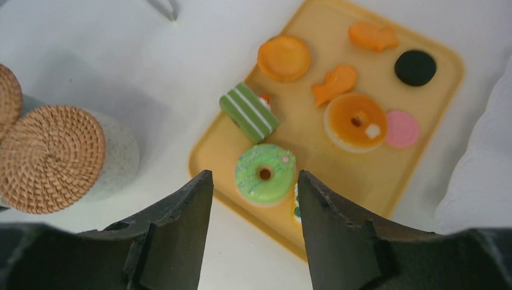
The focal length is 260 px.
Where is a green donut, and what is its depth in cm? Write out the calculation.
Position in the image: (265, 170)
Edges: (265, 144), (265, 205)
Size in pixels = 205 − 144 = 61 px
Real size ≈ 6.3 cm
Distance from the camera = focal length × real size ÷ size in pixels = 260 × 6.3 ÷ 61 = 26.9 cm
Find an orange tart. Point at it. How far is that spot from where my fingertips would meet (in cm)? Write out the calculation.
Where the fingertips would meet: at (255, 174), depth ≈ 14.9 cm
Orange tart: at (354, 117), depth ≈ 28.6 cm
Ahead = object depth − fingertip depth = 28.6 − 14.9 = 13.7 cm
Right of the fingertips ≈ 10.8 cm
Down from the fingertips ≈ -4.7 cm
Total distance = √(ahead² + right² + down²) = √(13.7² + 10.8² + (-4.7)²) = 18.1 cm
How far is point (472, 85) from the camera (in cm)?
31.5
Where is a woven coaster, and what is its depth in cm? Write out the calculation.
Position in the image: (52, 149)
Edges: (52, 106), (52, 212)
Size in pixels = 212 − 106 = 106 px
Real size ≈ 9.6 cm
Distance from the camera = focal length × real size ÷ size in pixels = 260 × 9.6 ÷ 106 = 23.5 cm
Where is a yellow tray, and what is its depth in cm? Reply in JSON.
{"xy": [368, 176], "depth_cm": 29.1}
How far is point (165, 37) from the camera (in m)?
0.36
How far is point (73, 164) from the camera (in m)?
0.22
